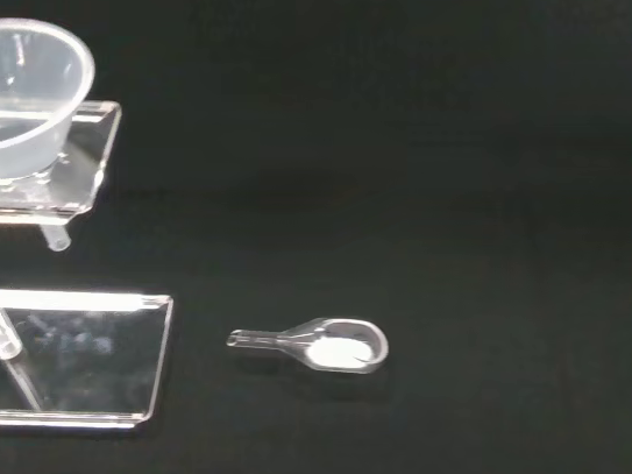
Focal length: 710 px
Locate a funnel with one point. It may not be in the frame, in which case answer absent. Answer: x=14, y=94
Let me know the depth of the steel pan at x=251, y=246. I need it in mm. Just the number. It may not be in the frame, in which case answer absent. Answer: absent
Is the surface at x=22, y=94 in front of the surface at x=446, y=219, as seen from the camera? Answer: yes
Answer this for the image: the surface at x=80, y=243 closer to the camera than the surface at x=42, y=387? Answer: no
